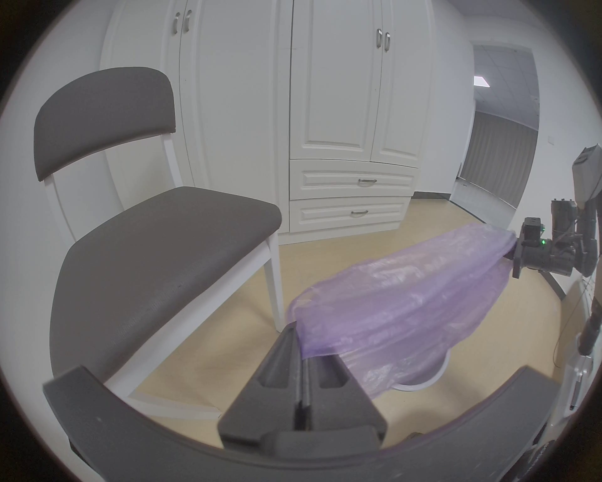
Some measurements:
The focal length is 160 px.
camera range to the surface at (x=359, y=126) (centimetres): 59.6
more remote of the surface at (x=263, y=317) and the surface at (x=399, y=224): surface at (x=399, y=224)
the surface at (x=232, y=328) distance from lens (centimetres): 50.2
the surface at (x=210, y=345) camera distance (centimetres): 43.9
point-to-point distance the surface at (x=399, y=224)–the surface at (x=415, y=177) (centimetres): 34.6
